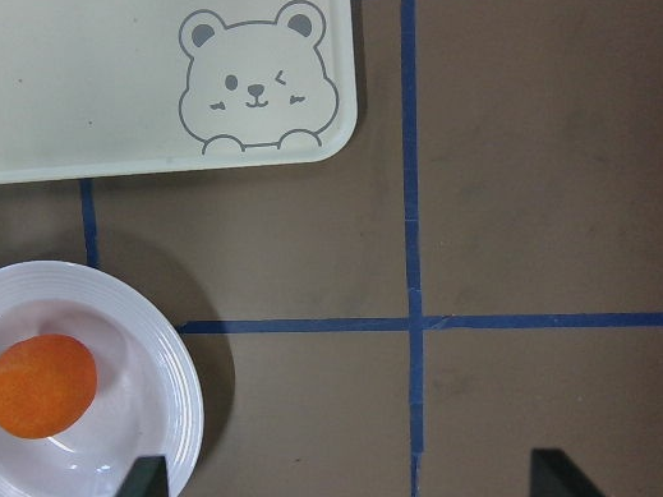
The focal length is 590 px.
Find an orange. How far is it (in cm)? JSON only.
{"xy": [41, 382], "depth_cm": 41.1}
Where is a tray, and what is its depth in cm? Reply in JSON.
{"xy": [47, 60], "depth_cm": 44.2}
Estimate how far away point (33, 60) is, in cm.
44.3
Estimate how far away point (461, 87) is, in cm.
41.5
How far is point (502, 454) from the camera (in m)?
0.45
